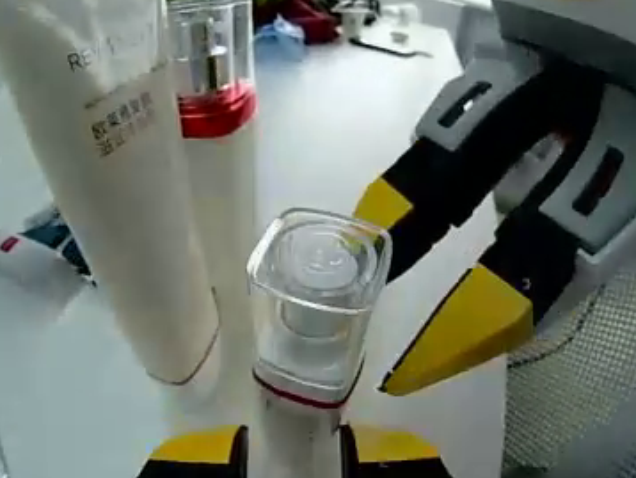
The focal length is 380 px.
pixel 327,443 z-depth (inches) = 6.2
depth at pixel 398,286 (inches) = 9.4
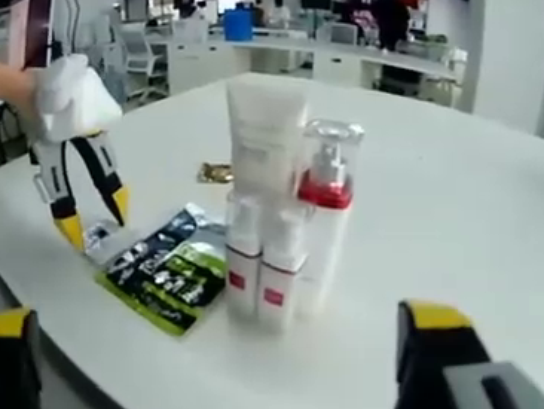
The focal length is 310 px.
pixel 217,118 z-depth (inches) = 27.4
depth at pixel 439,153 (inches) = 23.4
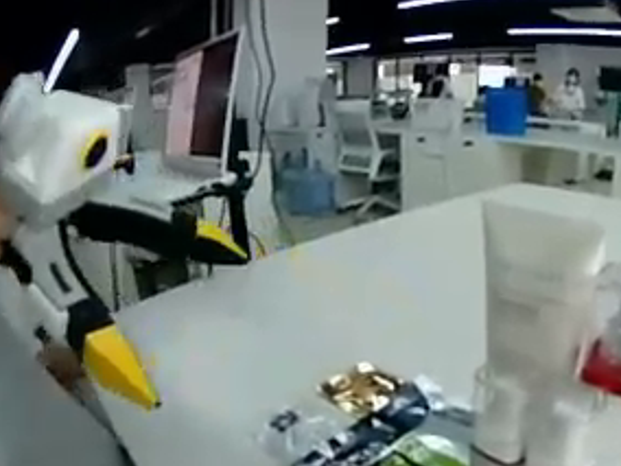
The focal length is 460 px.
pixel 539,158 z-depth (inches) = 115.4
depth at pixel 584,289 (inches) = 6.4
